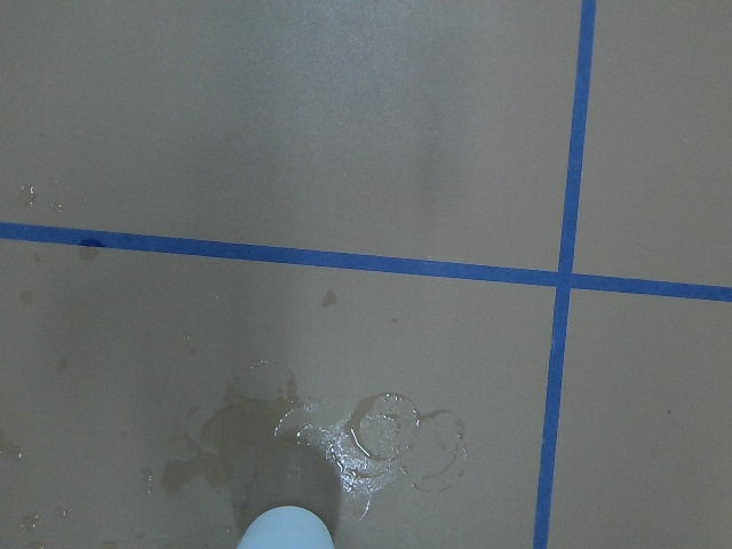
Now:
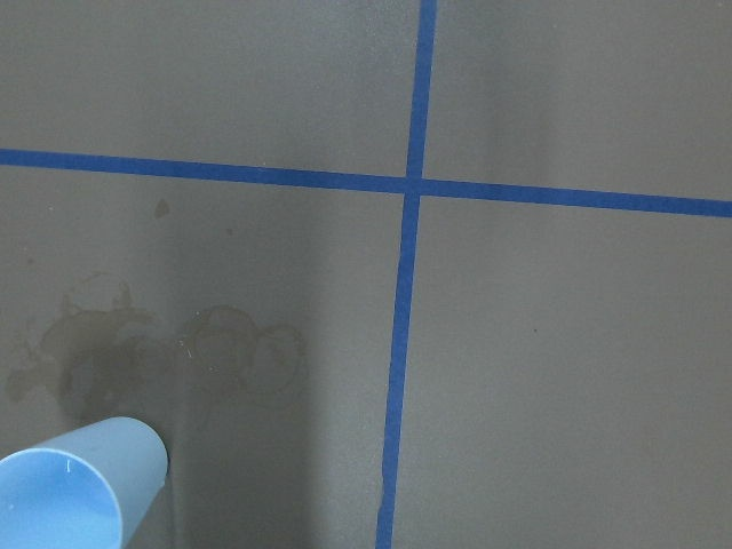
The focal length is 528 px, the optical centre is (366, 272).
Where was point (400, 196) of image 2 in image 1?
[553, 289]
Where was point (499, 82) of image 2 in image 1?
[640, 187]
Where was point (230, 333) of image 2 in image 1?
[393, 419]
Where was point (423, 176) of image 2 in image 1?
[574, 271]
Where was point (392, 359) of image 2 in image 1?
[545, 440]
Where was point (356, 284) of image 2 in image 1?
[512, 370]
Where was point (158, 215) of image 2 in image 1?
[325, 305]
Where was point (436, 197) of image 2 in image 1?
[585, 290]
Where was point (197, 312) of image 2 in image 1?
[361, 399]
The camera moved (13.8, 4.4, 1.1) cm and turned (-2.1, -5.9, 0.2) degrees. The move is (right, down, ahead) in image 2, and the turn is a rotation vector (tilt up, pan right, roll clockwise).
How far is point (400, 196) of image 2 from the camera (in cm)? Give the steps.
In image 1: (553, 289)
Lens distortion: small
With the camera's turn undone = (553, 289) rotated by (2.1, 5.9, -0.2) degrees = (617, 269)
Disparity in x = 617 - 400 = 217 px
Pixels from centre = 617 - 366 = 251 px
Depth = (focal length × move right - pixels from centre × move ahead) / disparity = (528 × 13.8 - 251 × 1.1) / 217 = (7286.4 - 276.1) / 217 = 7010.3 / 217 = 32.3 cm
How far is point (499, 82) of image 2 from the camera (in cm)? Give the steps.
In image 1: (640, 187)
Lens distortion: small
With the camera's turn undone = (640, 187) rotated by (2.1, 5.9, -0.2) degrees = (715, 160)
Disparity in x = 715 - 499 = 216 px
Pixels from centre = 715 - 366 = 349 px
Depth = (focal length × move right - pixels from centre × move ahead) / disparity = (528 × 13.8 - 349 × 1.1) / 216 = (7286.4 - 383.9) / 216 = 6902.5 / 216 = 32.0 cm
